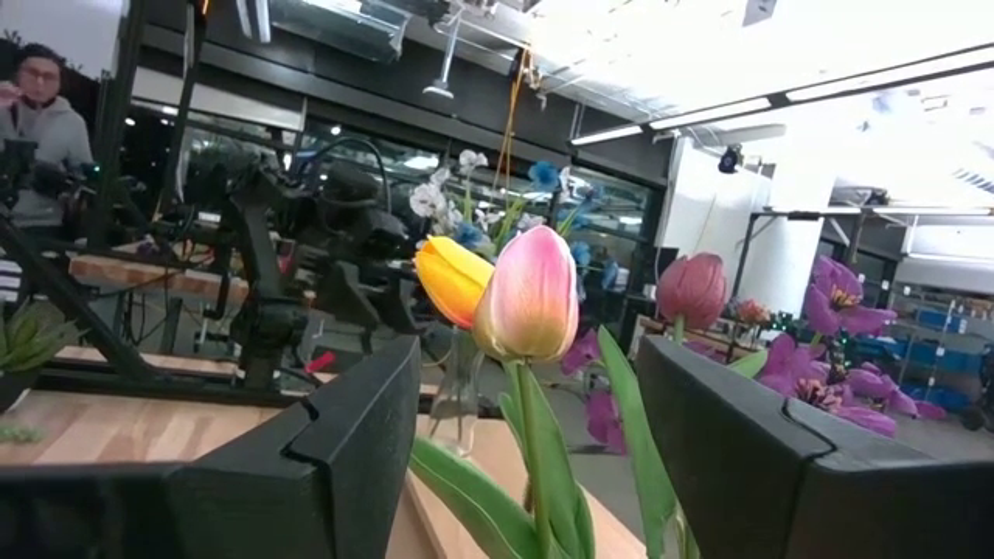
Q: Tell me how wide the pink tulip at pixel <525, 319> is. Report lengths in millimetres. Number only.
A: 32
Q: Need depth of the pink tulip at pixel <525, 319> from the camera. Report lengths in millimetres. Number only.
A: 166
